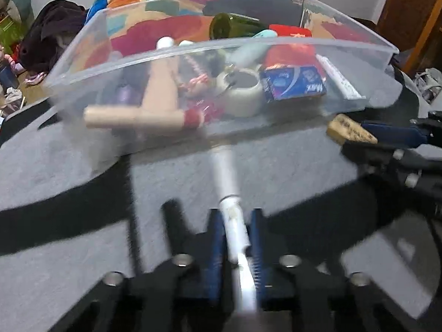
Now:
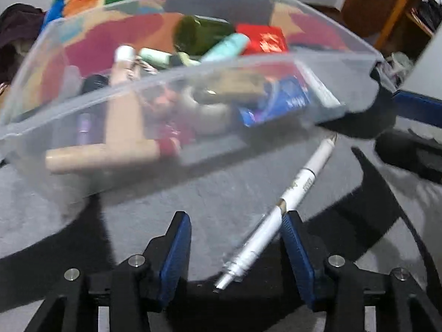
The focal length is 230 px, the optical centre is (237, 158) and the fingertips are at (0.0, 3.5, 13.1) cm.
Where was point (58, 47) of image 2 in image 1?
[102, 36]
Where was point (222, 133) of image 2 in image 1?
[248, 115]
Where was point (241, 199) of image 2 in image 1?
[258, 169]
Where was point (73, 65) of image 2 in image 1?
[116, 50]
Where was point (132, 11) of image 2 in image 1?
[172, 12]
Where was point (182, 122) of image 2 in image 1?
[212, 101]
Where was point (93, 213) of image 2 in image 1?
[122, 170]
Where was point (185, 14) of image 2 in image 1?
[220, 12]
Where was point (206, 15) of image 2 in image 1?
[240, 13]
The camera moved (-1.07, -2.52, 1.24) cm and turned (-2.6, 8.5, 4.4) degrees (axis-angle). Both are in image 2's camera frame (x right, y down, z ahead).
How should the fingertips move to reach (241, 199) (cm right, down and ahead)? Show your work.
Same point in image 1: (258, 169)
Lens distortion: small
With the camera's turn undone = (258, 169) rotated by (2.6, -8.5, -4.4) degrees = (224, 158)
Shift in y = 158 - 199 = -41 px
Pixels from centre = 158 - 158 = 0 px
Depth = (focal length · move down - pixels from centre · move ahead) / shift = (230 · (-2.52) - 0 · 1.24) / (-41) = (-579.6 - 0) / (-41) = -579.6 / (-41) = 14.1 cm
Right of the camera = (x - centre x) · depth / focal length = (241 - 237) · 14.1 / 230 = 0.2 cm
Down from the camera = (y - centre y) · depth / focal length = (199 - 158) · 14.1 / 230 = 2.5 cm
From the fingertips = (right, down, depth) - fingertips = (0.2, 2.5, 14.1) - (0.0, 3.5, 13.1) = (0.2, -1.0, 1.0) cm
If I closed now, would that point be between the fingertips? maybe
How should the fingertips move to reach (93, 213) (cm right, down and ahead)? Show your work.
Same point in image 1: (122, 170)
Lens distortion: too large to triangulate
Depth ≈ 11.9 cm
Right of the camera ≈ -8.9 cm
Down from the camera ≈ 3.4 cm
From the fingertips = (right, down, depth) - fingertips = (-8.9, 3.4, 11.9) - (0.0, 3.5, 13.1) = (-8.9, -0.1, -1.2) cm
If I closed now, would that point be between the fingertips? no
